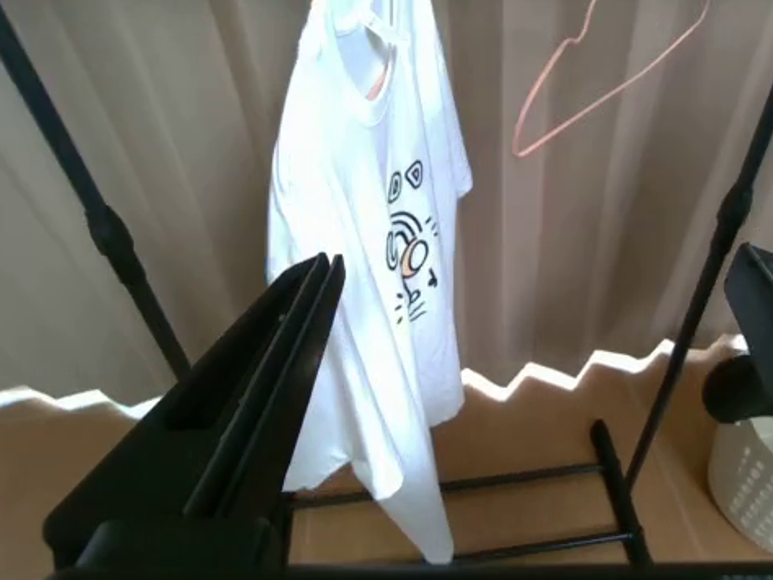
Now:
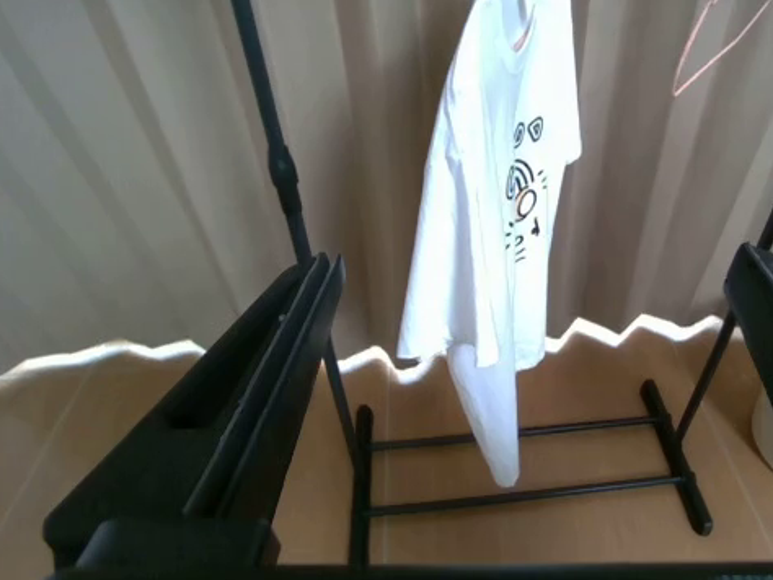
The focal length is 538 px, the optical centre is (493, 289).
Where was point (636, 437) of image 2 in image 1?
[583, 487]
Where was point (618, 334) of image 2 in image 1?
[571, 374]
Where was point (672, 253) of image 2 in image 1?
[621, 286]
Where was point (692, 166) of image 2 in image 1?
[634, 197]
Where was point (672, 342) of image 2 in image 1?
[627, 376]
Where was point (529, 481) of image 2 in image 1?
[468, 543]
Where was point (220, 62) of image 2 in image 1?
[89, 98]
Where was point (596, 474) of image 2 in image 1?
[537, 530]
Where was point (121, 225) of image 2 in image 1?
[2, 273]
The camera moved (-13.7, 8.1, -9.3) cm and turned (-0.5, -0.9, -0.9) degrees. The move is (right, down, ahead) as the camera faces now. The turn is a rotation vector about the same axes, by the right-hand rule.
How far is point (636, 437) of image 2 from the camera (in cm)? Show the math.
Match in image 1: (583, 487)
Lens distortion: small
Corrected for the turn = (583, 487) rotated by (0.5, 0.9, 0.9) degrees = (588, 484)
Shift in x = 588 − 636 = -48 px
Pixels from centre = 588 − 493 = 95 px
Depth = (focal length × move right − pixels from centre × move ahead) ÷ shift = (538 × (-13.7) − 95 × (-9.3)) ÷ (-48) = (-7370.6 − (-883.5)) ÷ (-48) = -6487.1 ÷ (-48) = 135.1 cm
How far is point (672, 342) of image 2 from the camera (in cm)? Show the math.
Match in image 1: (627, 376)
Lens distortion: small
Corrected for the turn = (627, 376) rotated by (0.5, 0.9, 0.9) degrees = (634, 374)
Shift in x = 634 − 672 = -38 px
Pixels from centre = 634 − 493 = 141 px
Depth = (focal length × move right − pixels from centre × move ahead) ÷ shift = (538 × (-13.7) − 141 × (-9.3)) ÷ (-38) = (-7370.6 − (-1311.3)) ÷ (-38) = -6059.3 ÷ (-38) = 159.5 cm
